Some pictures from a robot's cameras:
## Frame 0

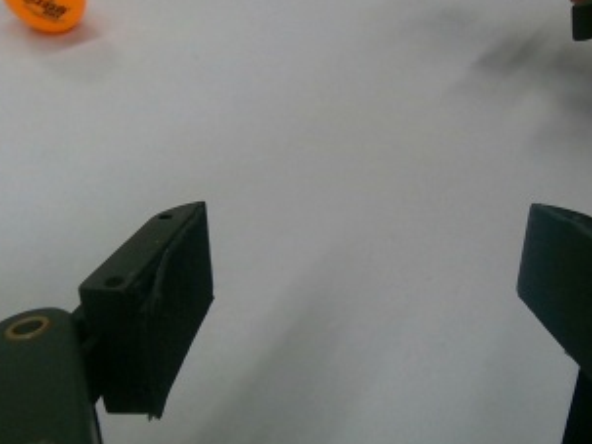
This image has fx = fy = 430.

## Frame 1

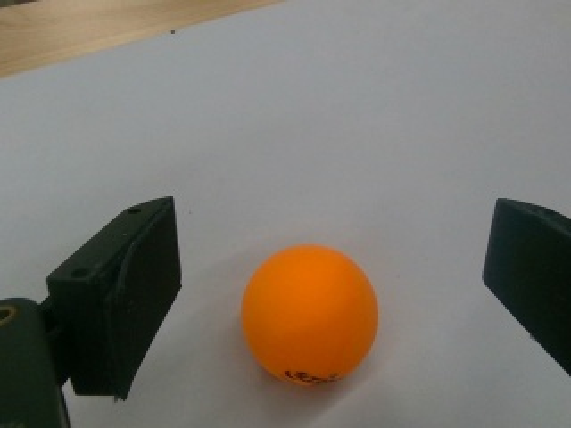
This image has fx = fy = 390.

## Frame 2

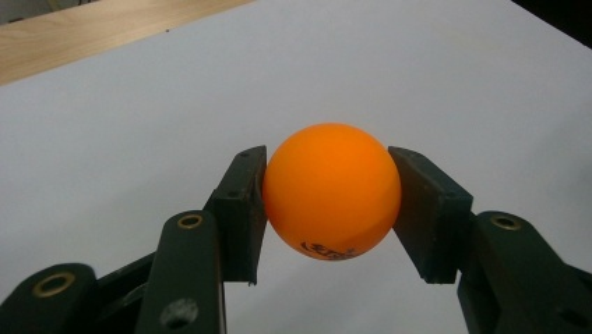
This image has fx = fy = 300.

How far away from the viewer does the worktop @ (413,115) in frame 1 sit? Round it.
approximately 8 in

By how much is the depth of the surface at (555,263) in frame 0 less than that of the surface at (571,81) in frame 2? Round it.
9 in

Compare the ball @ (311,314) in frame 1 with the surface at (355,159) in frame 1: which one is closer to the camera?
the ball @ (311,314) in frame 1

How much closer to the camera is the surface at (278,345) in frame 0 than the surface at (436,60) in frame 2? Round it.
6 in

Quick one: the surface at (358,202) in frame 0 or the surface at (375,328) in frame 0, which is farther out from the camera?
the surface at (358,202) in frame 0

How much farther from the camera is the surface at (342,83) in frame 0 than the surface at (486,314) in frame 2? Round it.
8 in

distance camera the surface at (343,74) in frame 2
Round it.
approximately 11 in

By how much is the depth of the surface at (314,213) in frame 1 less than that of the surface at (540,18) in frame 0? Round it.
8 in

